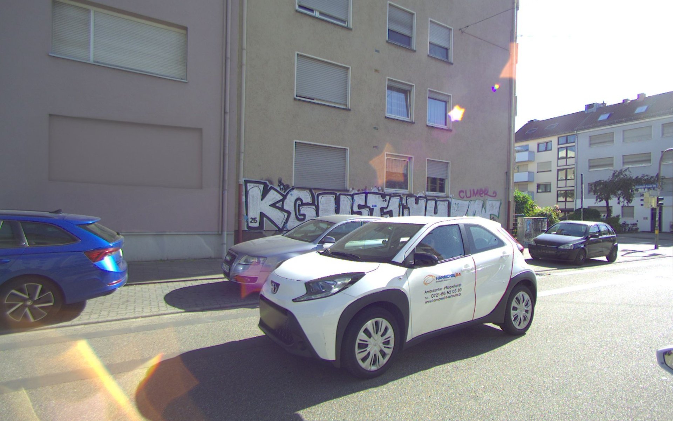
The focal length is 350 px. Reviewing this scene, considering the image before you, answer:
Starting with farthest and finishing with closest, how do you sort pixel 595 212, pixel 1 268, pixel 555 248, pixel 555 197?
pixel 555 197
pixel 595 212
pixel 555 248
pixel 1 268

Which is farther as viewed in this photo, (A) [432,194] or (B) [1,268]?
(A) [432,194]

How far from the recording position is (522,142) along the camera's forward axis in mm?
50908

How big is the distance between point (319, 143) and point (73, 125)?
265 inches

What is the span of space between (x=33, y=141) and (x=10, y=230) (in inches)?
182

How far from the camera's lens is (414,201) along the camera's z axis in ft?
45.7

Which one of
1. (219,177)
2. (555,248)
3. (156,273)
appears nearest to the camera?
(156,273)

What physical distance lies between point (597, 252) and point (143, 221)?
1535cm

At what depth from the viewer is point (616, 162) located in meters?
40.4

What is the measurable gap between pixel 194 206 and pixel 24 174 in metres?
3.65

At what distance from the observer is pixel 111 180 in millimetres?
8628

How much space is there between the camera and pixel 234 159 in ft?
33.4

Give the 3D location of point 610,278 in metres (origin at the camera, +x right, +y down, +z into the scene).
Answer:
(6.81, 1.57, 8.67)

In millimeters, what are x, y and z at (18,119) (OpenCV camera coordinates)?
(-7205, -2007, 7745)

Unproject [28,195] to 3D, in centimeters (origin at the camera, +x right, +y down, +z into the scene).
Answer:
(-706, -38, 784)

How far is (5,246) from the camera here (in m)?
4.49

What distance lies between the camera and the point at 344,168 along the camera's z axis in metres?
12.2

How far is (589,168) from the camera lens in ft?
141

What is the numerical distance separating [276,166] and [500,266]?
26.0 feet

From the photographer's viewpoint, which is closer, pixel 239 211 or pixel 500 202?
pixel 239 211

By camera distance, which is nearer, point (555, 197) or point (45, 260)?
point (45, 260)

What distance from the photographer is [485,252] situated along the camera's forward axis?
4.31 metres

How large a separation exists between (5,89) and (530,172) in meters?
54.0
